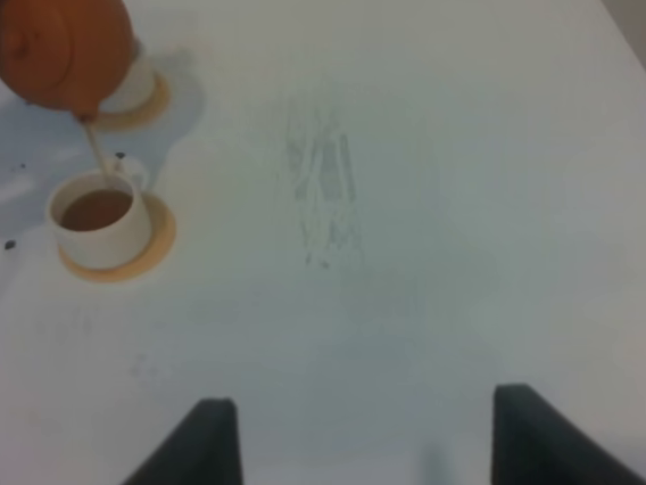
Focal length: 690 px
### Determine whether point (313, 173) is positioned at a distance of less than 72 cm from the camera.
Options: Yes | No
Yes

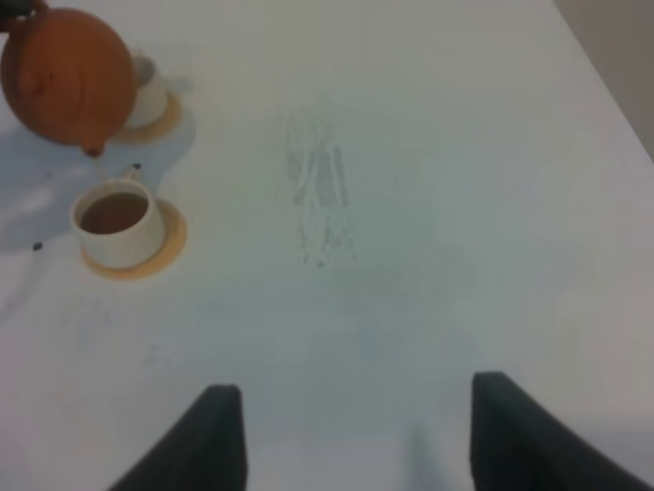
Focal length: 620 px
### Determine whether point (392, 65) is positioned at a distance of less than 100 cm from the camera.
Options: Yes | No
Yes

